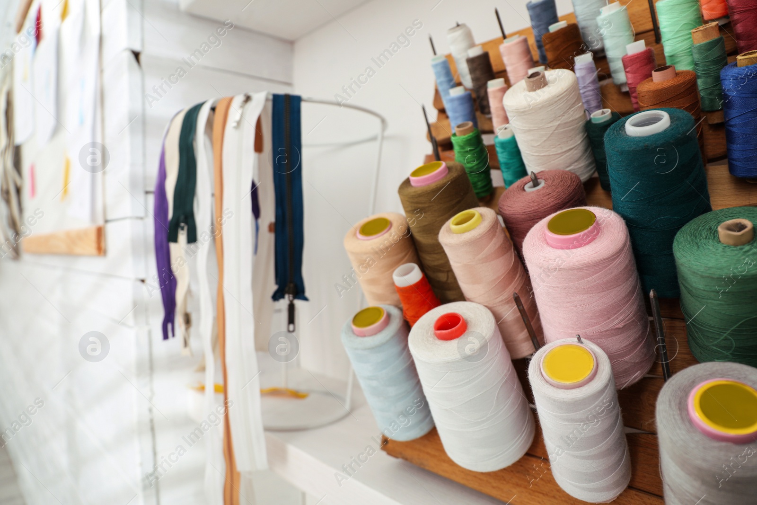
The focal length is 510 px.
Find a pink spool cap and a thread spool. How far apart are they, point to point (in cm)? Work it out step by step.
Pink spool cap: at (571, 228), depth ≈ 35.5 cm
Thread spool: at (656, 189), depth ≈ 34.9 cm
Offset across the image ≈ 6.2 cm
Depth offset = 35.5 − 34.9 = 0.6 cm
Distance = √(offset across the image² + depth offset²) = √(6.2² + 0.6²) = 6.2 cm
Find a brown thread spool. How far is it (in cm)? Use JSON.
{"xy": [432, 220], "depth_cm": 44.1}
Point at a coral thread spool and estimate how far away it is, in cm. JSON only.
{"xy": [413, 292], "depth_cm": 44.1}
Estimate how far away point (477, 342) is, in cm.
38.0
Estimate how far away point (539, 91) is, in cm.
40.6
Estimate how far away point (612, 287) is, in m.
0.348
